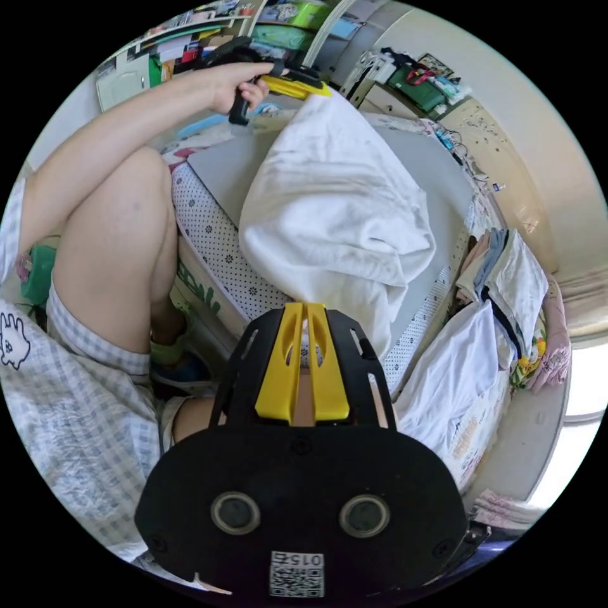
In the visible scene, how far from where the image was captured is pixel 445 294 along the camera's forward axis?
460mm

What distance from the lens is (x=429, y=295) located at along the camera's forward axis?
0.412 metres

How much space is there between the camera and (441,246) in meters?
0.456

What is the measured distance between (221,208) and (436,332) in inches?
23.30

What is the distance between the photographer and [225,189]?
26.6 centimetres

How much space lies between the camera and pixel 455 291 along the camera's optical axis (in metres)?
0.494

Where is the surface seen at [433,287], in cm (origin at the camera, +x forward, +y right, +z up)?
(42.0, 34.5, 6.6)

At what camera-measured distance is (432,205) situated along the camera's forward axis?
0.494 m

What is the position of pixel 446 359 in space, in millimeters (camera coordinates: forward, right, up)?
(389, 374, -126)

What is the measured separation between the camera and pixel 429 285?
1.359ft

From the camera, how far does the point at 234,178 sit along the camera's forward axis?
0.274 meters

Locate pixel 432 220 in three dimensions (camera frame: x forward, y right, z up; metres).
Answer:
(0.468, 0.414, 0.302)

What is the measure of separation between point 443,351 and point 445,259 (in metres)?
0.283

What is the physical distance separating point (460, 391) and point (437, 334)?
0.198 metres

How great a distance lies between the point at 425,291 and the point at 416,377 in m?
0.218

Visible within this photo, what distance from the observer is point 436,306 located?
436 millimetres

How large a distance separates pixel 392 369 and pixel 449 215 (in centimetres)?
66.4

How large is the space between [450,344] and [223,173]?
65.9 cm
